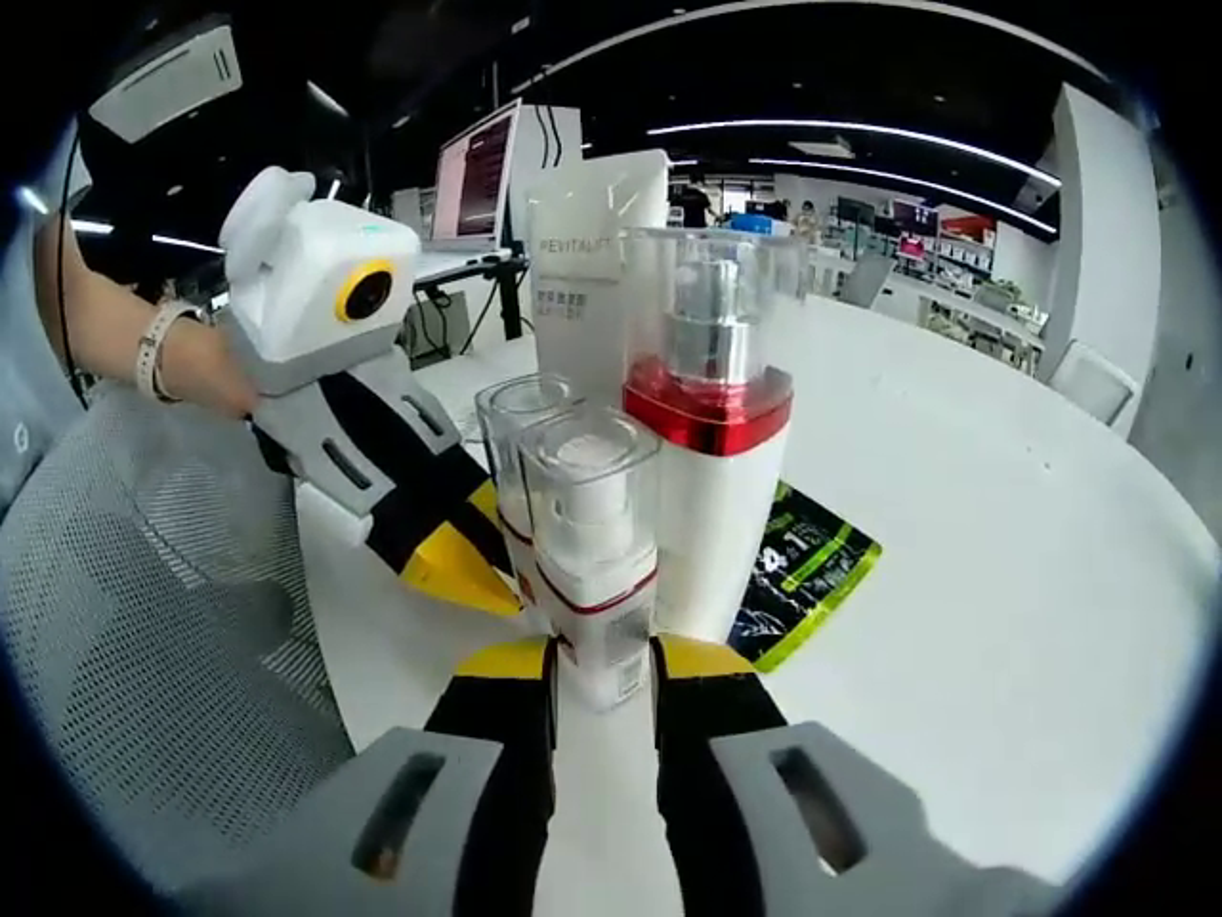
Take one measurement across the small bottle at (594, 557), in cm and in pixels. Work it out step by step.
True span ≈ 3.1 cm
Opposite edges: (535, 557), (655, 557)
Span in the image = 655 − 535 = 120 px
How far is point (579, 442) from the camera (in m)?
0.092
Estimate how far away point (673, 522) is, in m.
0.102
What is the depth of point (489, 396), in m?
0.110
